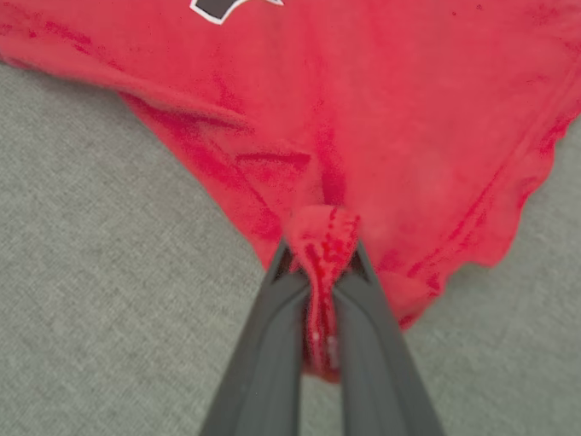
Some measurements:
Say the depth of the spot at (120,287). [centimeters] 15.4 cm
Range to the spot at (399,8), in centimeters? 20.7 cm
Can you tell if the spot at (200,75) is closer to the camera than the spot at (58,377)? no
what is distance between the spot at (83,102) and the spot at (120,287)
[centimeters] 8.6 cm
